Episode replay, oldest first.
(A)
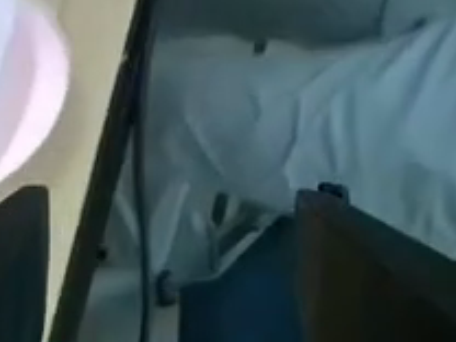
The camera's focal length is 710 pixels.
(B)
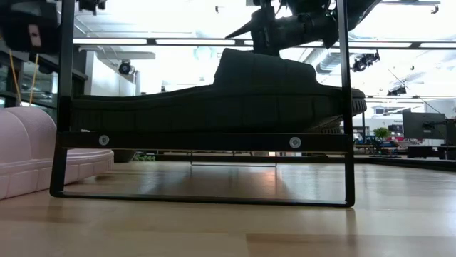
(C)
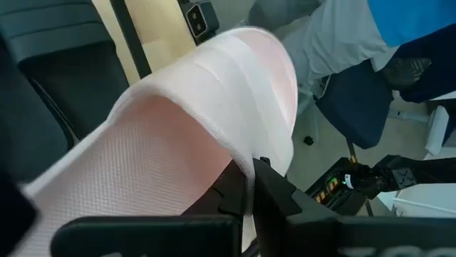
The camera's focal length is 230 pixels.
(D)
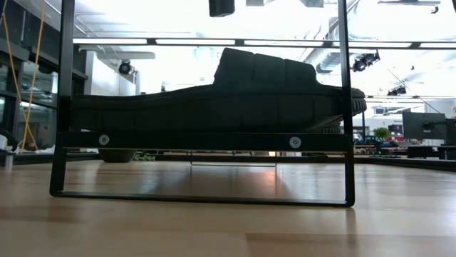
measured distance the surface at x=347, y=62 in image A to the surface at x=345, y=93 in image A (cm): 4
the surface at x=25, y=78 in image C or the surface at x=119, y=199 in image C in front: surface at x=119, y=199 in image C
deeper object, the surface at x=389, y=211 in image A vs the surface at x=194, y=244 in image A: surface at x=194, y=244 in image A
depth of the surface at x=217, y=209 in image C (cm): 6
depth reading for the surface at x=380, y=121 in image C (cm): 128
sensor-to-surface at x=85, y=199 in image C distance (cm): 10
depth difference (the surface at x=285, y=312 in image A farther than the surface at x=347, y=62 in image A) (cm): 58
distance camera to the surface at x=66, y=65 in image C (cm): 24
